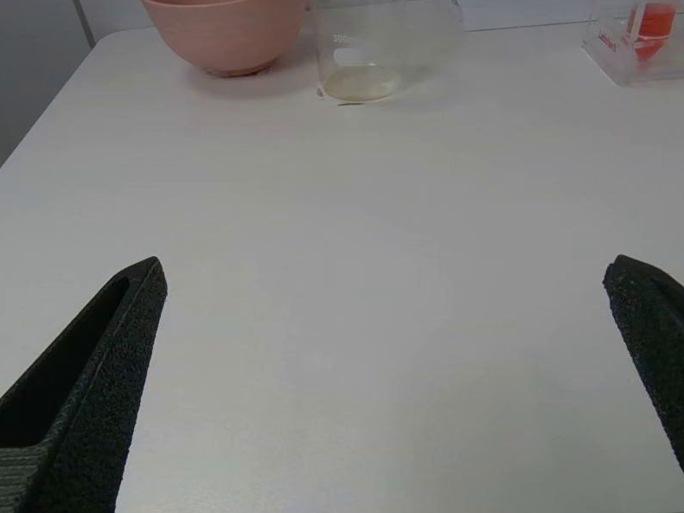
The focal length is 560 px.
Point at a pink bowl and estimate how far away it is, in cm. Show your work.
Pixel: (226, 23)
Edge pixels: (158, 29), (299, 29)
Size in pixels = 299 - 158 = 141 px
Physical size ~ 12.0 cm
Depth = focal length * physical size / size in pixels = 560 * 12.0 / 141 = 47.7 cm
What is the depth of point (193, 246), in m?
0.339
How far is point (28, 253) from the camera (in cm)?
34.8
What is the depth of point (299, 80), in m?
0.486
